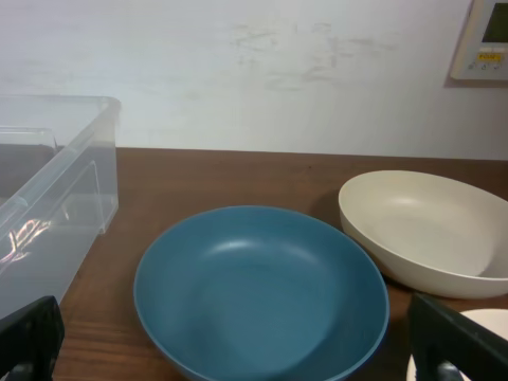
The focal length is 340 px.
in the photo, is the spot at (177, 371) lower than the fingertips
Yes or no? yes
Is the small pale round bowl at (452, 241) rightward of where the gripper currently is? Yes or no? yes
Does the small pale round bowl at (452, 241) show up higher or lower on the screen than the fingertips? higher
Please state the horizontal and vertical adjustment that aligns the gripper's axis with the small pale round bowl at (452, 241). right by 26.4 cm, down by 15.2 cm
